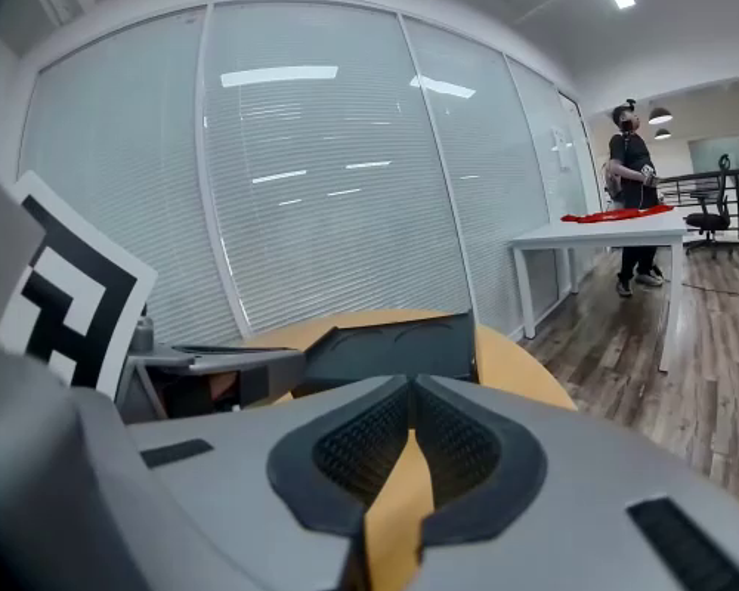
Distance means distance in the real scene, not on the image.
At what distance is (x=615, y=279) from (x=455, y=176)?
2144mm

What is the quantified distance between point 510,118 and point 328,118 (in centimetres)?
138.1

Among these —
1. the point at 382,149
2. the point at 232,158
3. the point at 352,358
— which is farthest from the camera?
the point at 382,149

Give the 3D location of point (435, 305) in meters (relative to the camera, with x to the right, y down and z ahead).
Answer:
(0.328, 0.052, 1.092)

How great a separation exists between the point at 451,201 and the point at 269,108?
95.3 cm

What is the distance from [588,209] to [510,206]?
6.131ft

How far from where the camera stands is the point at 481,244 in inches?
45.13

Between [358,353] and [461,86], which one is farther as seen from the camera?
[461,86]

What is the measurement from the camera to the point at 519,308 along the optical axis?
136.0 cm

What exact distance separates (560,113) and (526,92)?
844 millimetres

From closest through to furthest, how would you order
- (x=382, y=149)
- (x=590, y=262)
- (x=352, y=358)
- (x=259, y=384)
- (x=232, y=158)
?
1. (x=259, y=384)
2. (x=352, y=358)
3. (x=232, y=158)
4. (x=382, y=149)
5. (x=590, y=262)

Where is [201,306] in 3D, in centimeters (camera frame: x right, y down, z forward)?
(-61.8, 5.3, 75.4)

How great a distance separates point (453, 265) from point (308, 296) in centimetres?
72.5

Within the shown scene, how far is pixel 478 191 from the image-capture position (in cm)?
109.5

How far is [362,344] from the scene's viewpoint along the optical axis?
0.321m

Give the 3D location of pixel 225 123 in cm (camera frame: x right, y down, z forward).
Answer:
(-59.3, -63.8, 66.7)

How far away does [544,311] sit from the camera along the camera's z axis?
4.885 feet

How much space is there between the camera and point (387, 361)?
0.261m

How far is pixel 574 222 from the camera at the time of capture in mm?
1142

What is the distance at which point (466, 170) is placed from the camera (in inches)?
41.35

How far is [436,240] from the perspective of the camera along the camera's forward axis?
3.430 ft

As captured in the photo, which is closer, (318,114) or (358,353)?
(358,353)

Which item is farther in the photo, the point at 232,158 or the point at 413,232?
the point at 413,232
